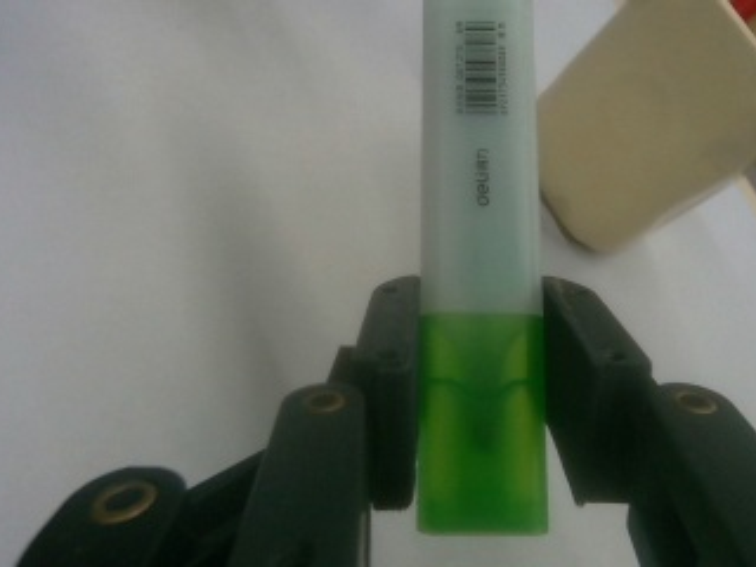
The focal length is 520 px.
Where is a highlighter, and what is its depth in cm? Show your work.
Location: (480, 454)
Opposite edges: (424, 266), (537, 266)
Size in the image = 537 - 424 = 113 px
Real size: about 1.8 cm
Distance from the camera = focal length * real size / size in the image = 520 * 1.8 / 113 = 8.3 cm
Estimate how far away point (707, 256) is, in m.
0.332
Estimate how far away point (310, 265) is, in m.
0.177
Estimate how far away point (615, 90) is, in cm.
21.4
